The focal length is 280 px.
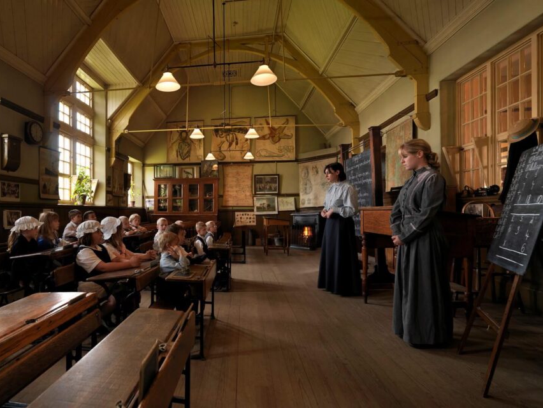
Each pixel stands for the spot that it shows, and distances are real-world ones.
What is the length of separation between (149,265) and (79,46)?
539cm

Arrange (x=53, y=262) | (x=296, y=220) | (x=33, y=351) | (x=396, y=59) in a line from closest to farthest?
1. (x=33, y=351)
2. (x=53, y=262)
3. (x=396, y=59)
4. (x=296, y=220)

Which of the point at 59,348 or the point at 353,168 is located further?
the point at 353,168

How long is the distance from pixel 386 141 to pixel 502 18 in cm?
301

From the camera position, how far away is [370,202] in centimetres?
502

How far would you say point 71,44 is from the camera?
17.8ft

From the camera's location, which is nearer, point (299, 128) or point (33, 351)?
point (33, 351)

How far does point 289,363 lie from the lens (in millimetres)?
2213

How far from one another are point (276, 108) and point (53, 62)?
24.6ft

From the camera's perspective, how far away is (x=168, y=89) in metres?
4.54

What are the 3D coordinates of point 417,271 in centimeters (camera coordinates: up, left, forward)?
(-57, -124, 249)

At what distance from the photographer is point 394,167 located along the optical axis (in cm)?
613

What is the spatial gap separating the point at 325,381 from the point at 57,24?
7.01 meters

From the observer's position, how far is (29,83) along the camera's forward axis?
504 cm

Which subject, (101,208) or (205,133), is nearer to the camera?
(101,208)

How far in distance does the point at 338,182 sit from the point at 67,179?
661cm

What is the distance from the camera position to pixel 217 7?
287 inches

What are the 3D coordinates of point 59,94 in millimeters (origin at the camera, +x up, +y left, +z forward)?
(2262, 4378, 5509)

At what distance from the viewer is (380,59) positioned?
6.09 m

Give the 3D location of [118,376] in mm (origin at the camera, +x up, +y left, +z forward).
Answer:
(-615, 549, 969)

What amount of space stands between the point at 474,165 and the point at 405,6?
9.53ft

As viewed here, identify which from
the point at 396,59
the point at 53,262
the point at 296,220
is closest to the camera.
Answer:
the point at 53,262

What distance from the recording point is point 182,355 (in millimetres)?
1062
